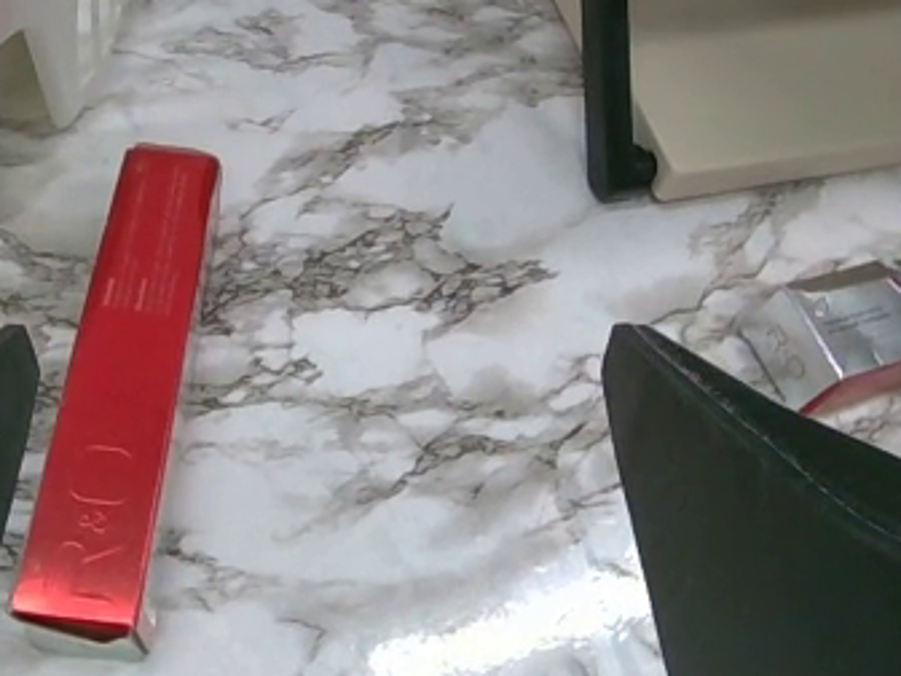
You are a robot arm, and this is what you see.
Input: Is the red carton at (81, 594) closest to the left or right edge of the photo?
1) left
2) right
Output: 1) left
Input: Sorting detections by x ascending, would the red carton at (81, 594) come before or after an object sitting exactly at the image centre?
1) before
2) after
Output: 1) before
